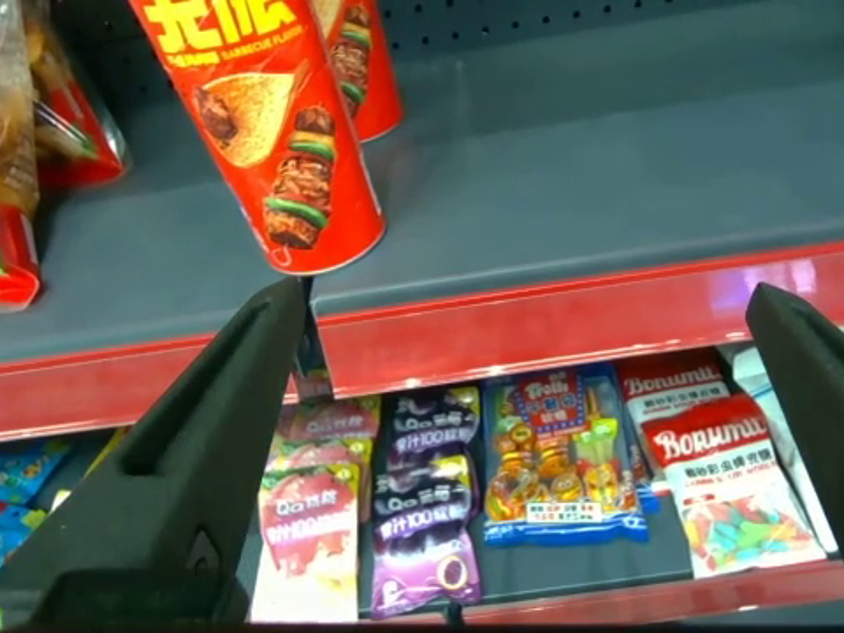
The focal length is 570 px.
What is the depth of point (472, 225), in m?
0.28
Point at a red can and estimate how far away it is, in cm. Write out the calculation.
Position in the image: (285, 122)
Endpoints: (210, 146), (336, 81)
Size in pixels = √((336 - 210)² + (146 - 81)²) = 142 px
Actual size ≈ 5.8 cm
Depth = focal length · actual size / size in pixels = 570 · 5.8 / 142 = 23.3 cm
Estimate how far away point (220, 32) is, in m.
0.20
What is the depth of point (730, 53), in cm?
39.4
